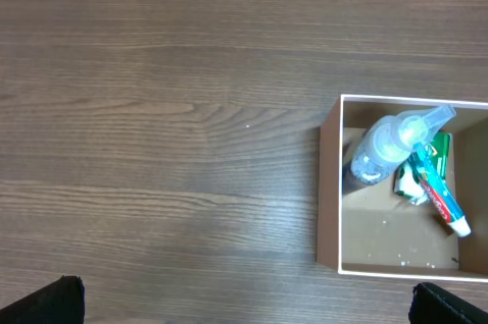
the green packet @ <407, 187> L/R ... Right.
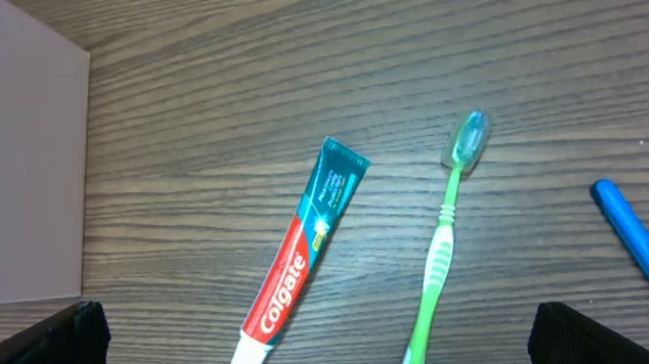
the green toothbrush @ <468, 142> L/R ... Right.
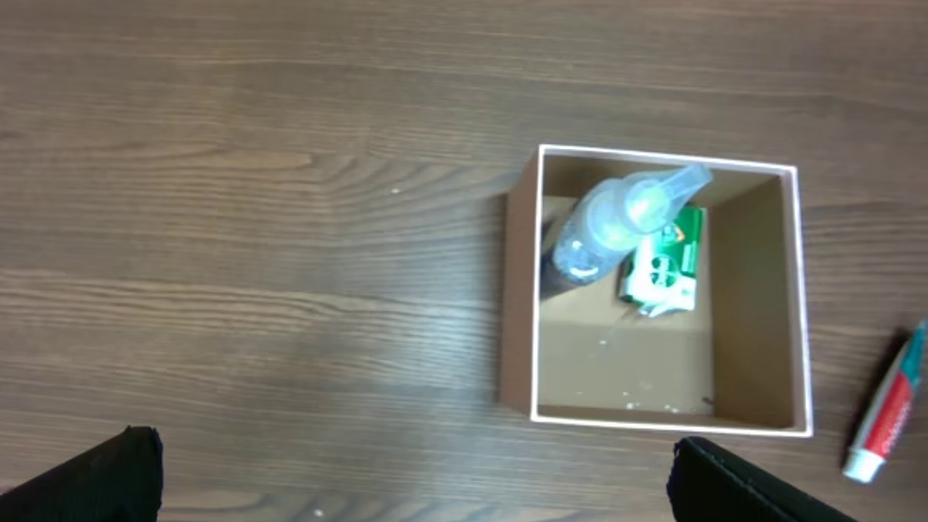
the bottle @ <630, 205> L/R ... Right.
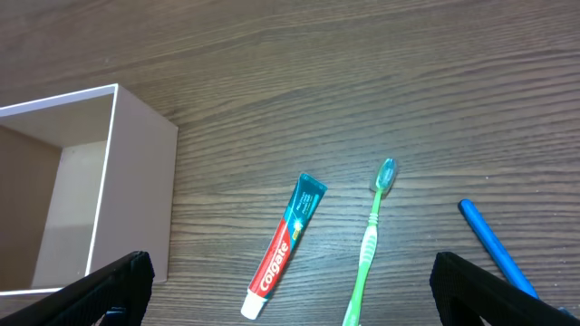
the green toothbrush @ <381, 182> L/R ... Right.
